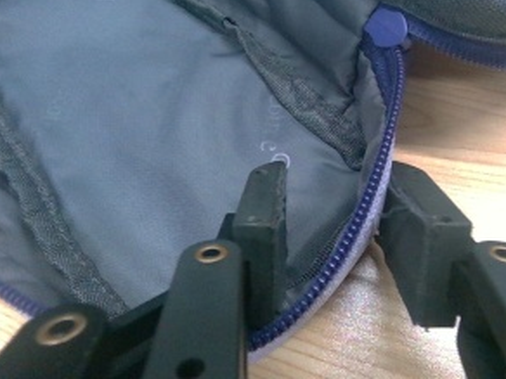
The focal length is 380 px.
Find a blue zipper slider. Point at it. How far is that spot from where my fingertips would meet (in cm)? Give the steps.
Where the fingertips would meet: at (332, 193), depth ≈ 11.2 cm
Blue zipper slider: at (387, 25), depth ≈ 10.7 cm
Ahead = object depth − fingertip depth = 10.7 − 11.2 = -0.5 cm
Right of the fingertips ≈ 1.5 cm
Down from the fingertips ≈ -4.8 cm
Distance = √(ahead² + right² + down²) = √((-0.5)² + 1.5² + (-4.8)²) = 5.1 cm
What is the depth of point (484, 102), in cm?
13.7
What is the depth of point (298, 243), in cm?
9.6
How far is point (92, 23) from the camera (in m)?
0.165
